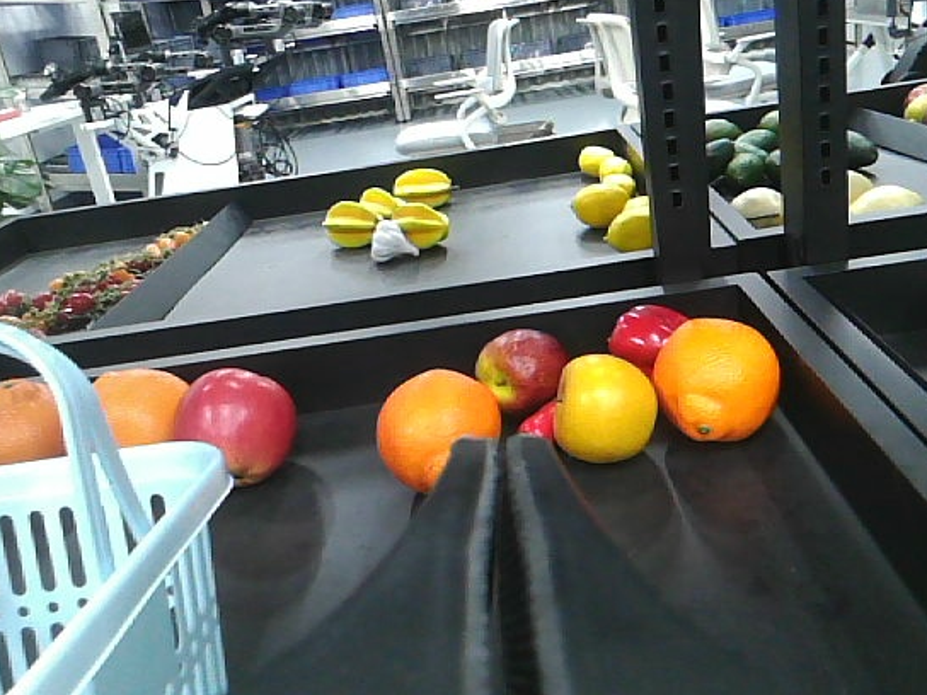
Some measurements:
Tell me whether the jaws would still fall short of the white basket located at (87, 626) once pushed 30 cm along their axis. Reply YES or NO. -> NO
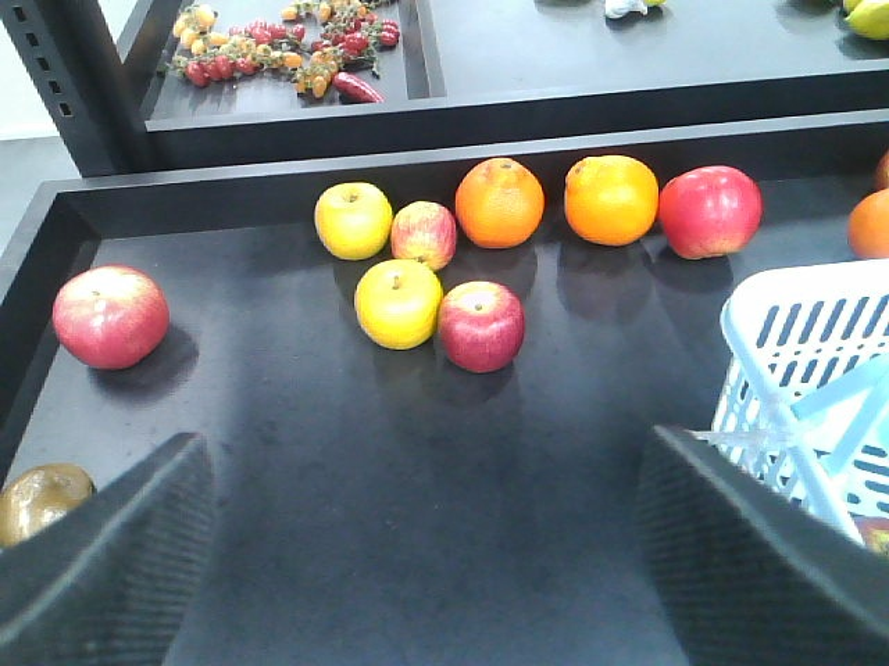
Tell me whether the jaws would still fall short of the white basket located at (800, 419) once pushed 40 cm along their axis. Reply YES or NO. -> NO
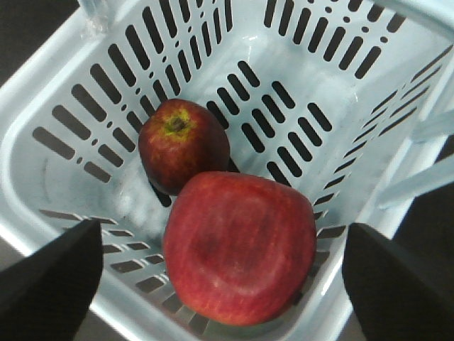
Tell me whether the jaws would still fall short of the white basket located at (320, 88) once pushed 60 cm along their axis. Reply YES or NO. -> NO
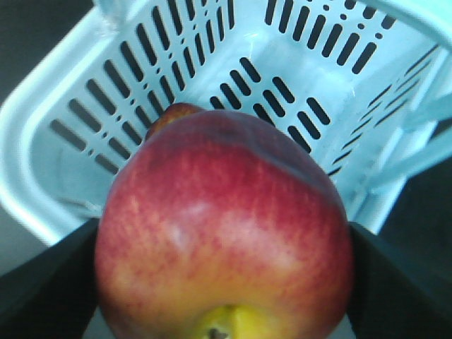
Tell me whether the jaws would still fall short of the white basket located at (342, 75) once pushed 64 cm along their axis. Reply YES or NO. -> NO
